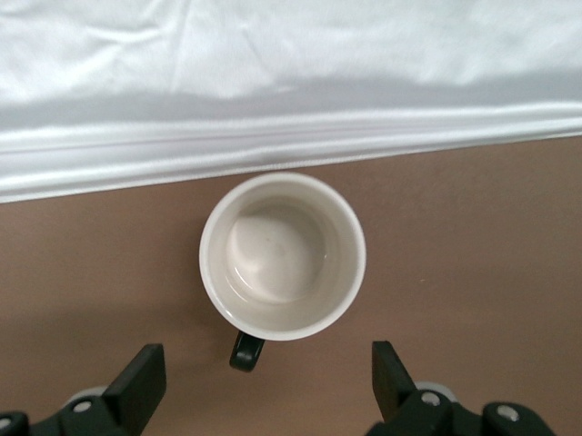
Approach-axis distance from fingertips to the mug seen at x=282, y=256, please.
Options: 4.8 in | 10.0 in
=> 4.8 in
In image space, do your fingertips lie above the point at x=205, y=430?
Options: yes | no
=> yes
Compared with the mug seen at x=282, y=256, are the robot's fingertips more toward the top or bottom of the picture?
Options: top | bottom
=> bottom
